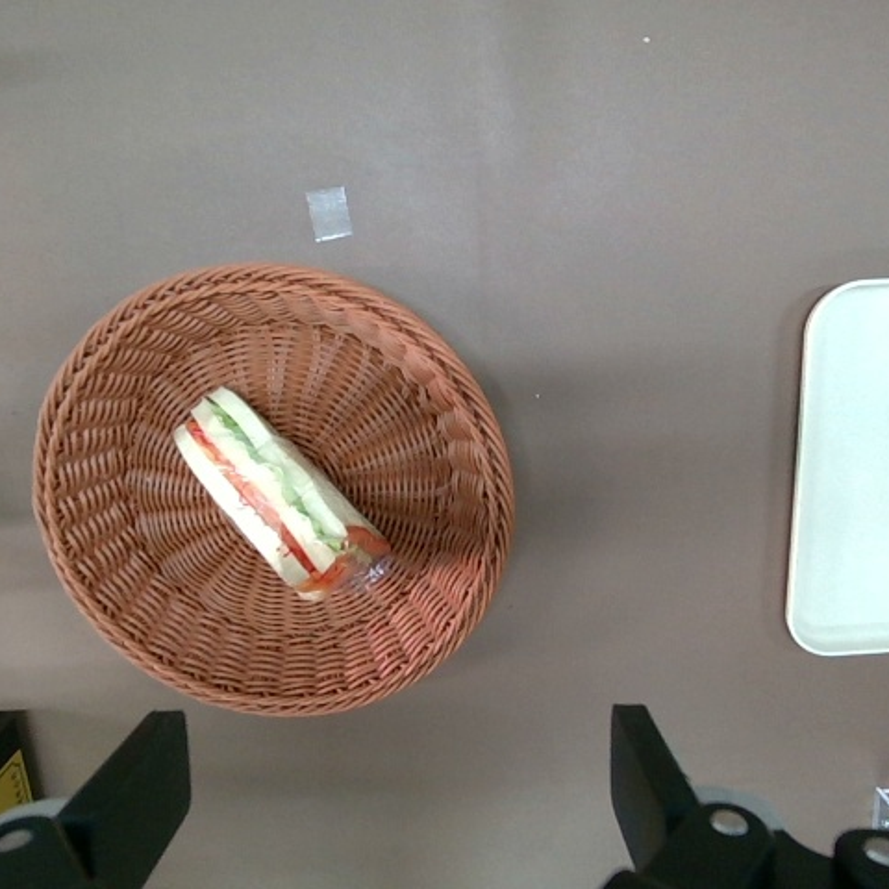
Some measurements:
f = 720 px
> Camera's-eye view: which sideways move, left or right, would carry the gripper clear of the sandwich?
right
> Camera's-eye view: which sideways move, left or right, would carry the gripper clear of the sandwich?
right
> Which vertical edge of the frame is the closest one to the basket at [128, 556], left or right?
left
